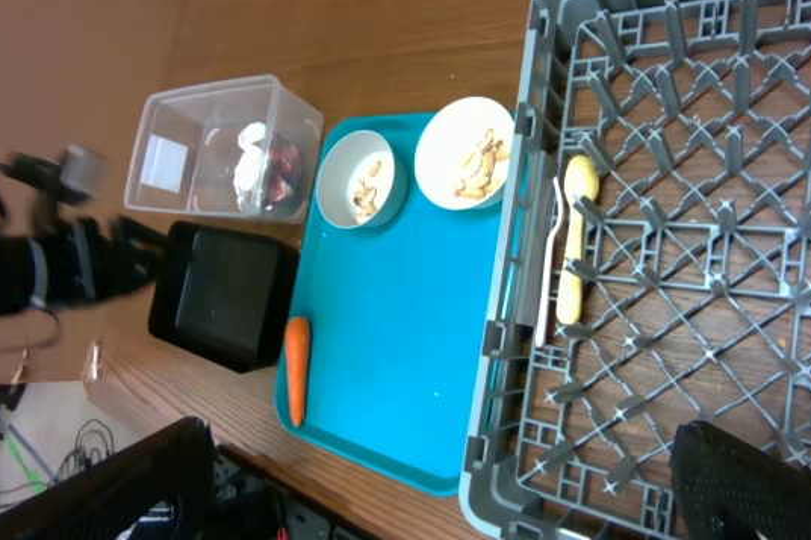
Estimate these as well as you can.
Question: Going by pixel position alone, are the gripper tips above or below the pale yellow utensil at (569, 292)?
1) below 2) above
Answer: 1)

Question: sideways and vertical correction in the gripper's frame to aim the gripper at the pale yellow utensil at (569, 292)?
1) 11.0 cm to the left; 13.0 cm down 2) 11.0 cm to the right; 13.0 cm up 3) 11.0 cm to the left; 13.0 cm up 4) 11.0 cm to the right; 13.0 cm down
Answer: 4)

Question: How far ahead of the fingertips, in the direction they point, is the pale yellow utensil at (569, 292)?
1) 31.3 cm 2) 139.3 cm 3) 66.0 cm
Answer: 1)

